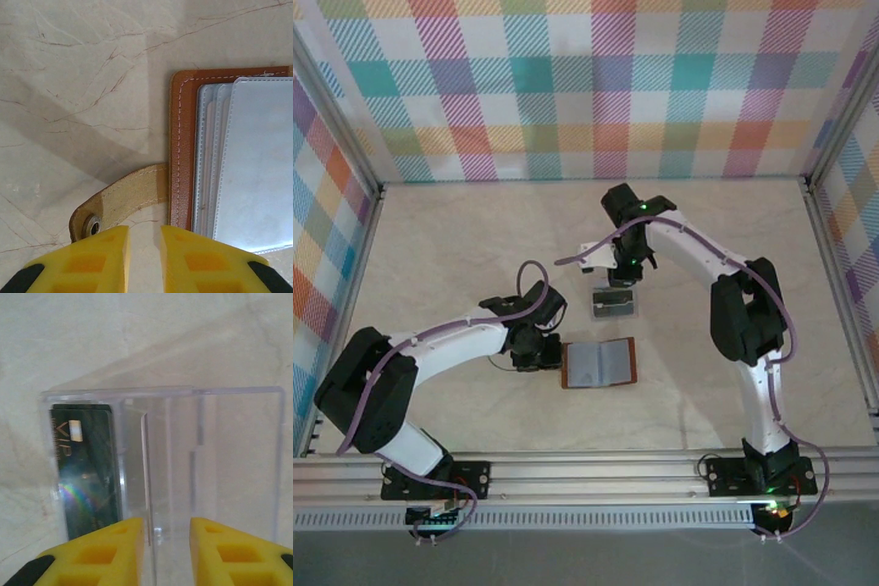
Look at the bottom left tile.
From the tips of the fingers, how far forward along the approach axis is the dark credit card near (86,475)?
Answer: 3.9 cm
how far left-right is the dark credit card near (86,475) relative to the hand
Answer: left by 4.3 cm
